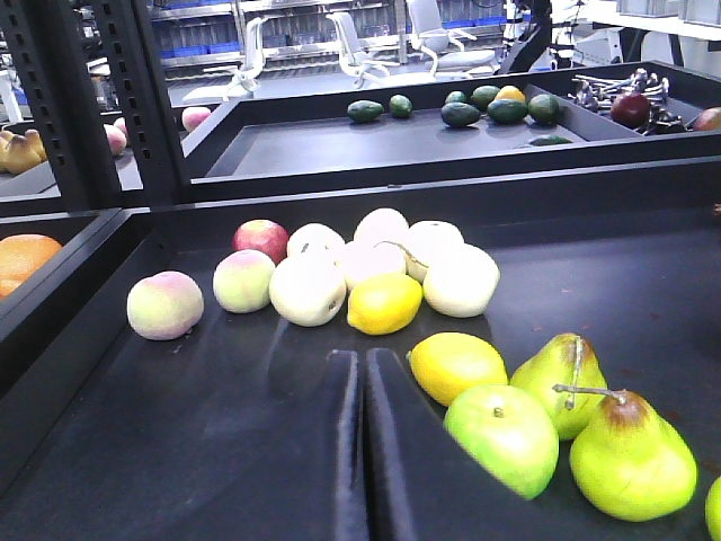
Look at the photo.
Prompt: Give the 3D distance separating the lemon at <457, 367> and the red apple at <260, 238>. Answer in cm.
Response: 36.1 cm or so.

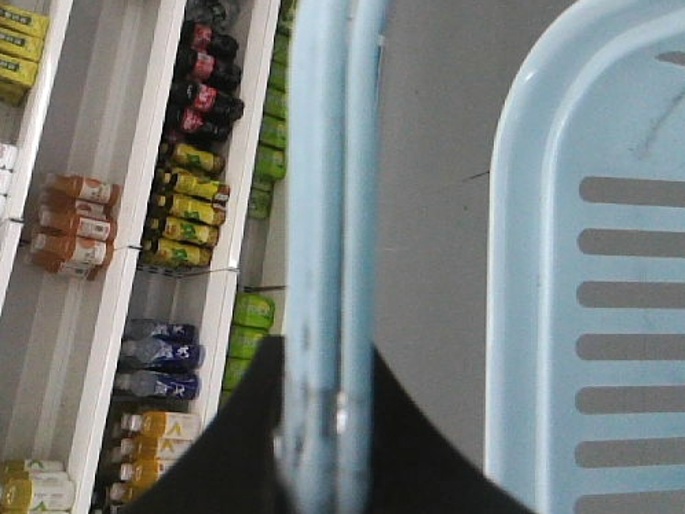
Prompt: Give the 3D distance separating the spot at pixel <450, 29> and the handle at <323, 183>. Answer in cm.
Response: 206.8 cm or so.

